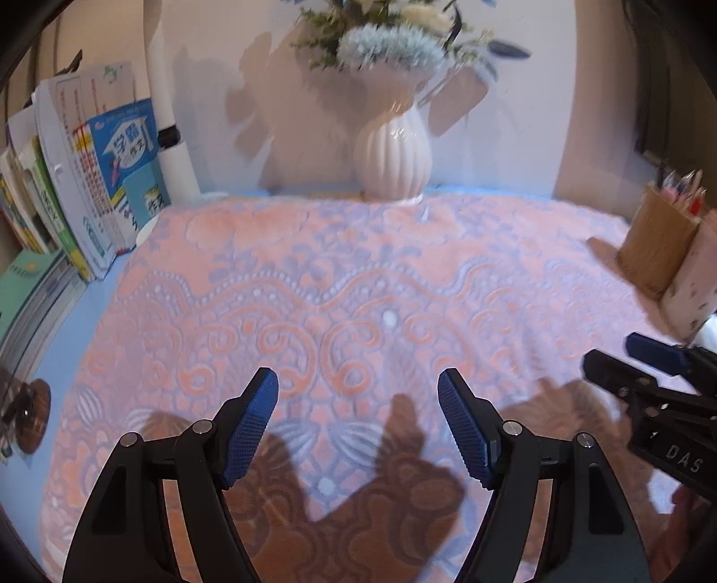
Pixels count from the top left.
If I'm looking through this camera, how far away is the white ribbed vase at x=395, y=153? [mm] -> ~256 mm
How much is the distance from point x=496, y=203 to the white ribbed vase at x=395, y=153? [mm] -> ~153 mm
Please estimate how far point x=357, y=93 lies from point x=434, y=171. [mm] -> ~164 mm
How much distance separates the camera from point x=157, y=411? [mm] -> ~127 mm
